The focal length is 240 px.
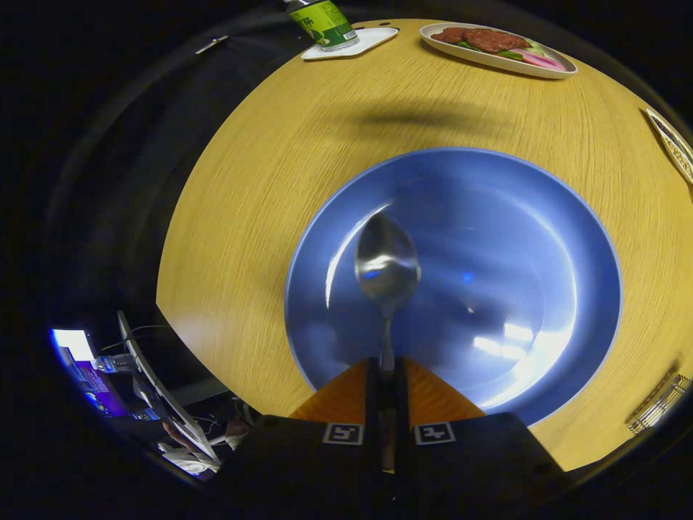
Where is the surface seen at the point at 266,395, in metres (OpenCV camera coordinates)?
(-0.089, 0.153, 0.193)

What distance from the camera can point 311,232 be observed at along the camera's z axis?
0.141m

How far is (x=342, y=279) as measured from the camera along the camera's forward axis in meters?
0.154

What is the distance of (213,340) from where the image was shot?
0.741 ft

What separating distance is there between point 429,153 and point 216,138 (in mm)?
327

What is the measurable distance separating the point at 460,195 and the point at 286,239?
0.135 metres

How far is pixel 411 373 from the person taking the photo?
4.29 inches

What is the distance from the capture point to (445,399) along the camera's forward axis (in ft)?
0.260

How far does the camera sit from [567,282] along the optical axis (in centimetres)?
9.6

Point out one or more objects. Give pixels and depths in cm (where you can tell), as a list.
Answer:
- green bottle (322, 22)
- wire cutlery holder (657, 404)
- round wooden table (268, 180): 20.8 cm
- white coaster (372, 40)
- monitor (76, 354)
- metal spoon (387, 263)

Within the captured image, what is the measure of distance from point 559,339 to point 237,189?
0.317 m

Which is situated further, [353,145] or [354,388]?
[353,145]

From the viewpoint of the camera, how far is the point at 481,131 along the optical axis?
137mm

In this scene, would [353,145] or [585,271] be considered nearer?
[585,271]

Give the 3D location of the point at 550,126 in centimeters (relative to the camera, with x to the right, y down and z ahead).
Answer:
(16.2, -13.7, 11.0)

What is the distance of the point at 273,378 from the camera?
189 millimetres

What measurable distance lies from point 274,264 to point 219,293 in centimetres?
8.6

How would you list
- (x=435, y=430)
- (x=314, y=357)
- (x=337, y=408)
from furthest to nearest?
1. (x=314, y=357)
2. (x=337, y=408)
3. (x=435, y=430)
